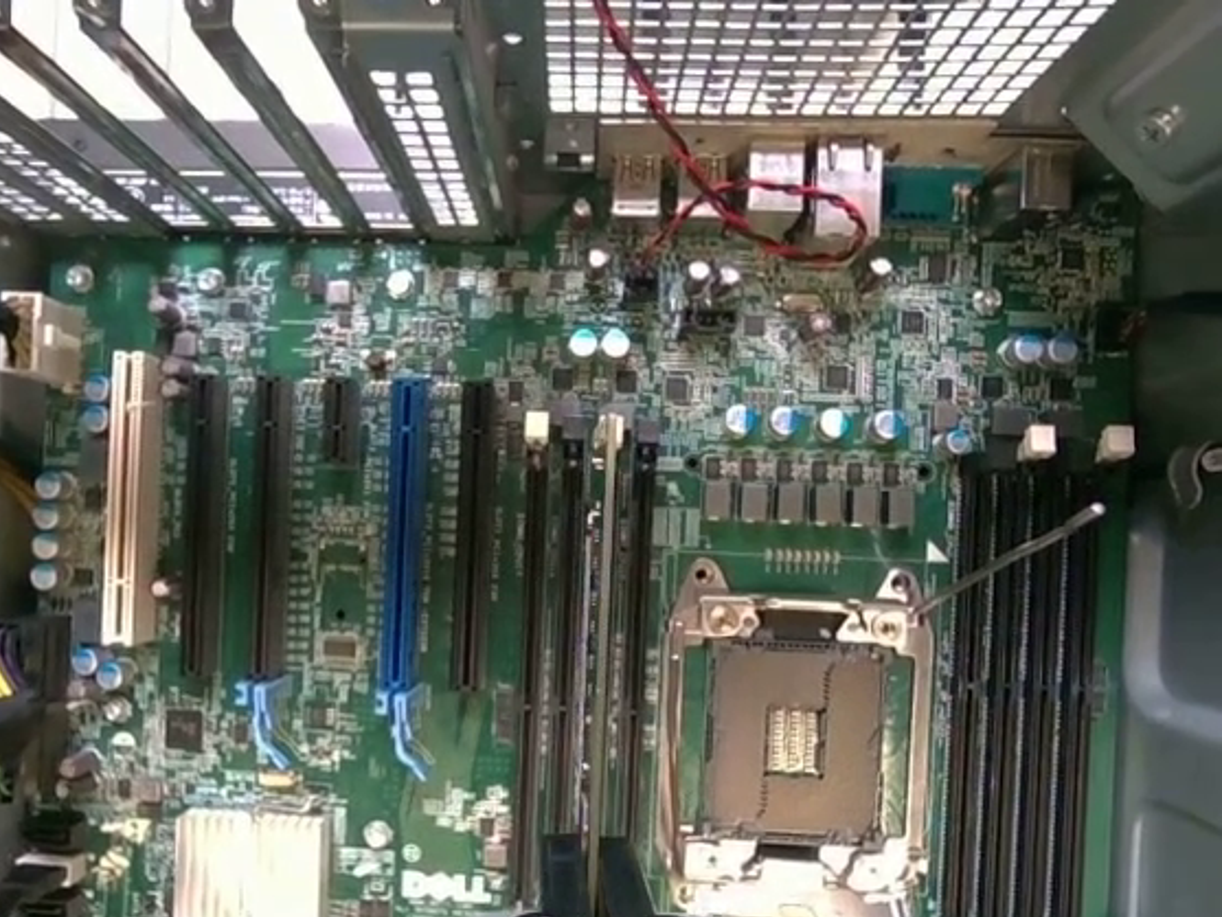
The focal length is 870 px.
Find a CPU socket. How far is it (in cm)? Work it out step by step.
Pixel: (795, 733)
Edge pixels: (789, 884), (798, 597)
Size in the image = √((798 − 789)² + (884 − 597)²) = 287 px
Physical size ≈ 8.2 cm
Depth = focal length × physical size ÷ size in the image = 870 × 8.2 ÷ 287 = 24.9 cm
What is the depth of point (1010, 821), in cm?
24.6
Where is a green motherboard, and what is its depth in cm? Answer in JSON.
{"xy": [817, 374], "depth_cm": 25.2}
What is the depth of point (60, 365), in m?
0.254
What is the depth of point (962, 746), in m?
0.244
